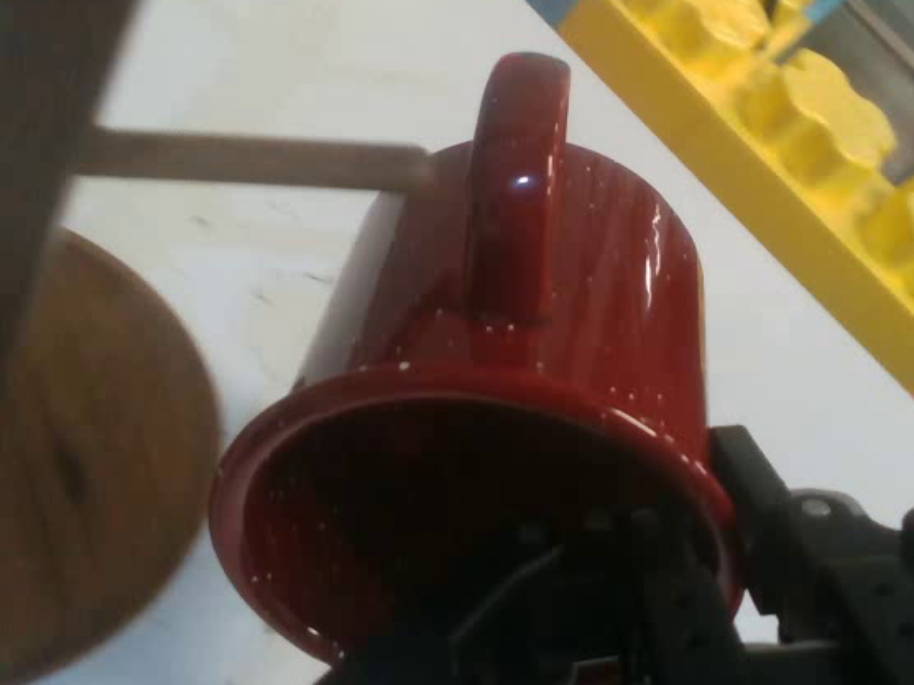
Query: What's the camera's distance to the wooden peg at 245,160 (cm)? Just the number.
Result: 19.1
